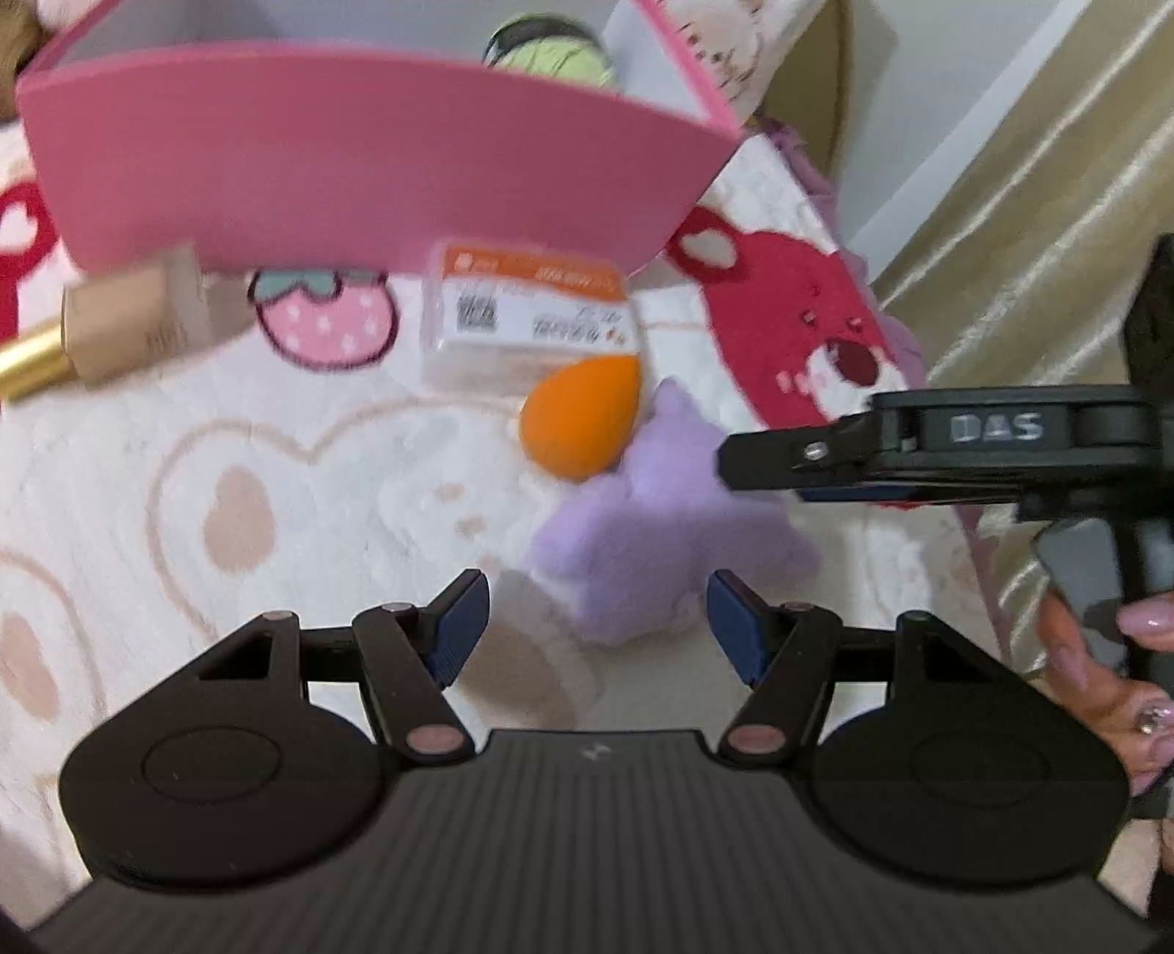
Quick one: is the orange sponge under 0.09 m wide? Yes or no?
Yes.
Which one's nearer, the beige curtain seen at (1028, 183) or the pink box?
That would be the pink box.
